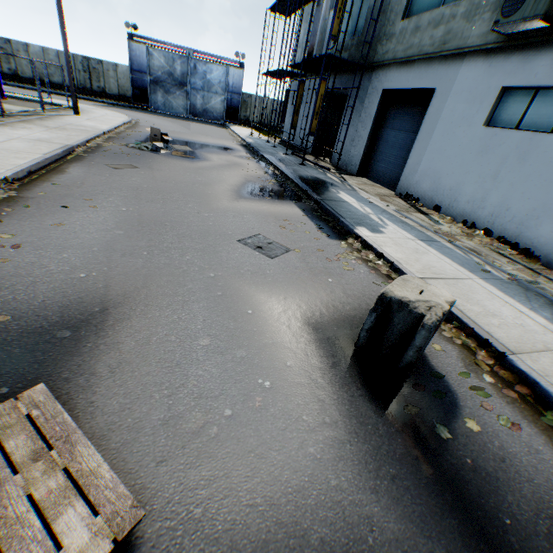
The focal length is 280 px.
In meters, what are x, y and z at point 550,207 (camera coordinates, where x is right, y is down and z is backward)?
(6.93, -1.74, -6.98)

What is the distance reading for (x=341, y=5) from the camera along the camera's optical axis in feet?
38.1

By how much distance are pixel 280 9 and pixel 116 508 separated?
2760cm

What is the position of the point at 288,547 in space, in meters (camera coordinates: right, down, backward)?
(0.07, 1.73, -1.76)

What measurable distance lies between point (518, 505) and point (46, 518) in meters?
3.41

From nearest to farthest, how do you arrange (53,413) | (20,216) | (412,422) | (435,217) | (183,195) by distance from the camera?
1. (53,413)
2. (412,422)
3. (20,216)
4. (183,195)
5. (435,217)

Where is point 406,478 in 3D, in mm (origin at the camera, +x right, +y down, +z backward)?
(1060, 1645, -2254)

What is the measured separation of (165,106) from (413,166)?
30256 mm

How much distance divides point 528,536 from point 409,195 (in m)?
11.3

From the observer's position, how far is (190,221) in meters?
5.98

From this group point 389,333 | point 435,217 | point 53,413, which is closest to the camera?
point 53,413

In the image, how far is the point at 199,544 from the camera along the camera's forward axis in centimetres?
170

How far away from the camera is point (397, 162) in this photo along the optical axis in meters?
12.6

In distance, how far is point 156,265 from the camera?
427 centimetres

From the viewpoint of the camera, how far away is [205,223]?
19.8ft

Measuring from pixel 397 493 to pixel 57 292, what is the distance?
4.08 meters

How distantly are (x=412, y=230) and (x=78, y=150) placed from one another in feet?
36.1

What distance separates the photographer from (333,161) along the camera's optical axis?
17.4m

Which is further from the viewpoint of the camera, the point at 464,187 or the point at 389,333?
the point at 464,187

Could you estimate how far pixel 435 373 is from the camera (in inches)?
131

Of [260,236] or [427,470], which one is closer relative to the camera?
[427,470]

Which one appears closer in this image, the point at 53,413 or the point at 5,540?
the point at 5,540

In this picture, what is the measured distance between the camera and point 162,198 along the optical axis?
6.91 meters
